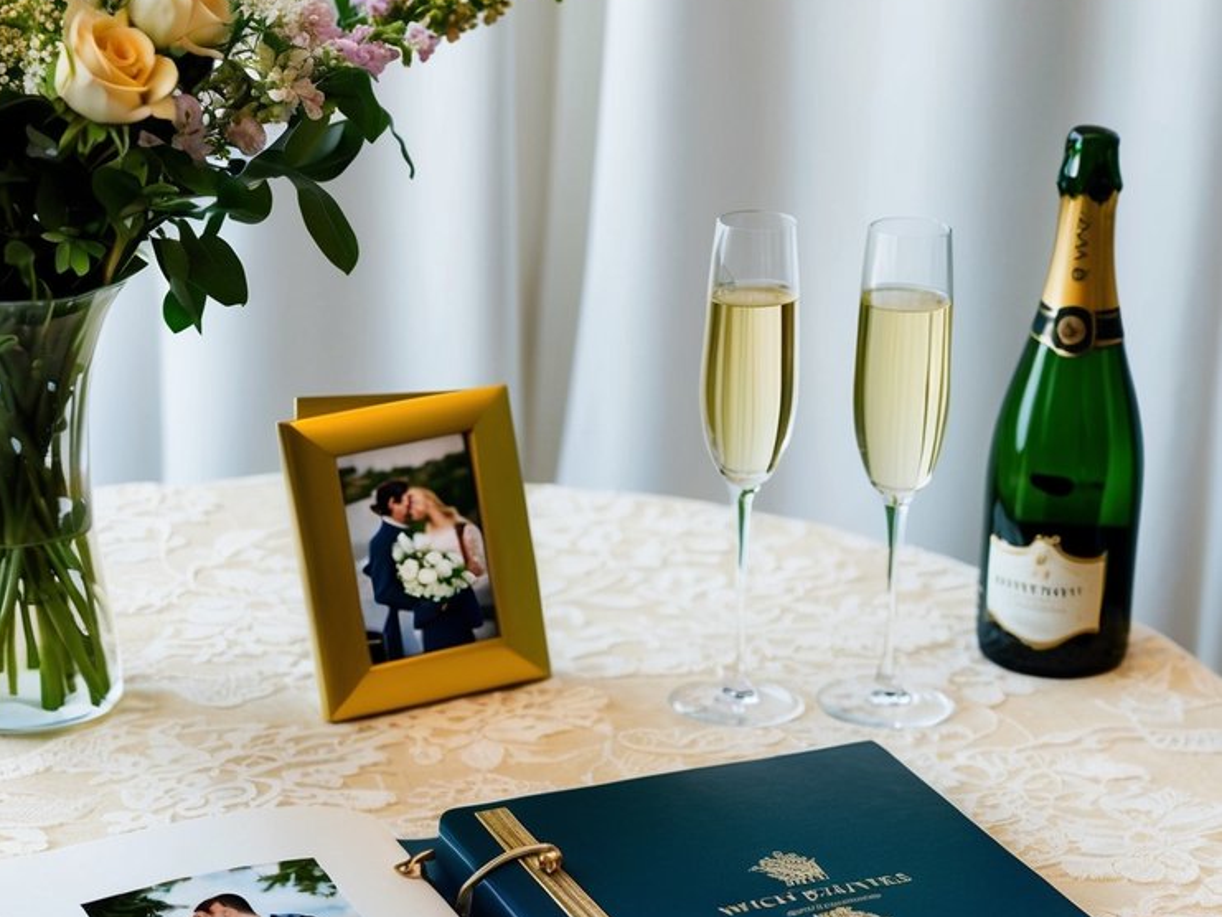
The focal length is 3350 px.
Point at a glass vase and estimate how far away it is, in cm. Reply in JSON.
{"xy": [18, 515], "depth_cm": 163.8}
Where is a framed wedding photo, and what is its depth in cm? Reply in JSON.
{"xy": [414, 546], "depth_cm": 172.8}
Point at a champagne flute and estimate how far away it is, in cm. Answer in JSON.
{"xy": [747, 421], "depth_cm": 167.7}
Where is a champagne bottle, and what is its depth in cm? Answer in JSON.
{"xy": [1066, 451], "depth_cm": 182.1}
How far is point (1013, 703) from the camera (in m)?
1.76
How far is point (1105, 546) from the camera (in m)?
1.78
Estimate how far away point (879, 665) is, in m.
1.80
